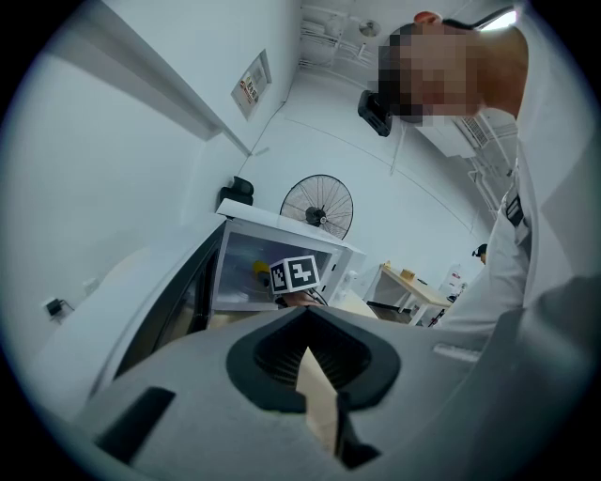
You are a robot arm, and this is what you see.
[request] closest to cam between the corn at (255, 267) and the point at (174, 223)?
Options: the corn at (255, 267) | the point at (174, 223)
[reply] the corn at (255, 267)
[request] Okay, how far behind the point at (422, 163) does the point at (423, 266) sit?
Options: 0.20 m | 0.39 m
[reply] 0.39 m
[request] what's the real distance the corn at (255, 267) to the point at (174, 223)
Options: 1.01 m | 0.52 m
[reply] 1.01 m
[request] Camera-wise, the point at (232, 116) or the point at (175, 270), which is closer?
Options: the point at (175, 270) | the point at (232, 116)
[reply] the point at (175, 270)
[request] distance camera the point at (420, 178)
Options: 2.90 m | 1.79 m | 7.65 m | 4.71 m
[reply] 1.79 m
